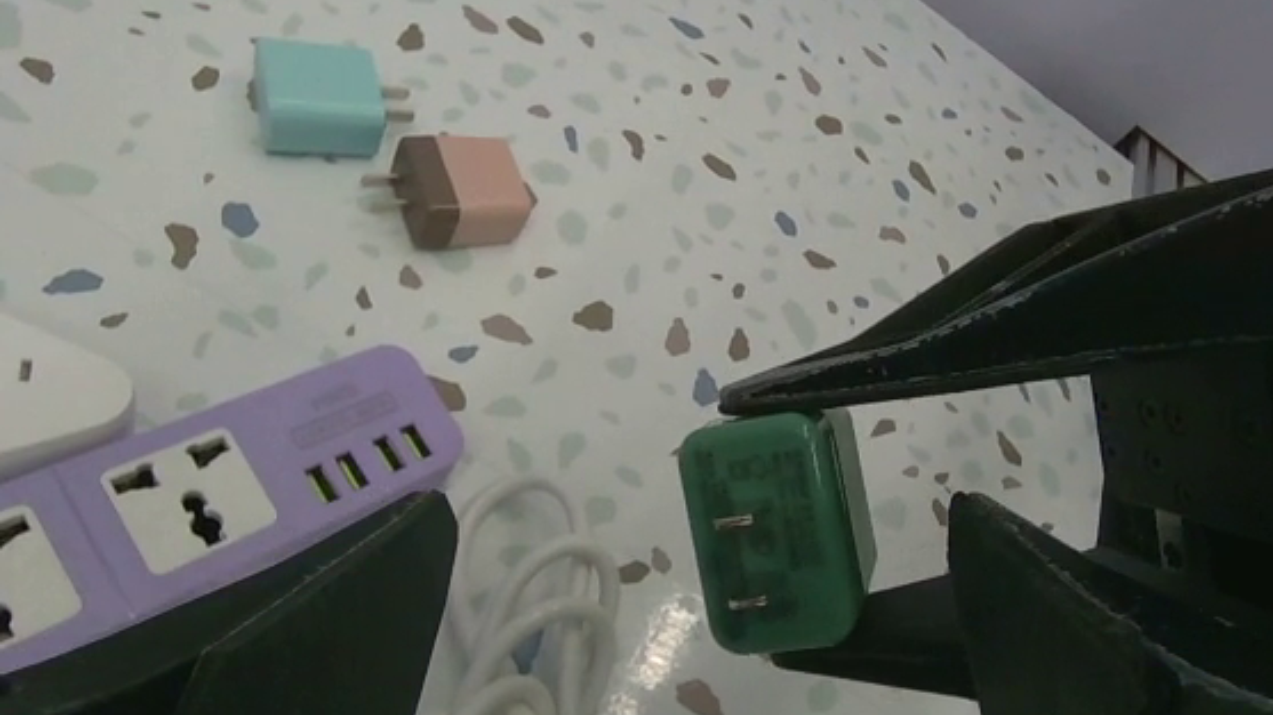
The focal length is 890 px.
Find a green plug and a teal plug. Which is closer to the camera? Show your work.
Green plug: at (773, 483), depth ≈ 15.4 cm
Teal plug: at (323, 103), depth ≈ 33.8 cm
Depths: 15.4 < 33.8
Answer: green plug
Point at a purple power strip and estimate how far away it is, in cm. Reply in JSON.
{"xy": [298, 426], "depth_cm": 27.1}
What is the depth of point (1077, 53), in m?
0.691
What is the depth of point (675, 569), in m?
0.341
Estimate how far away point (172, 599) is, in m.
0.235
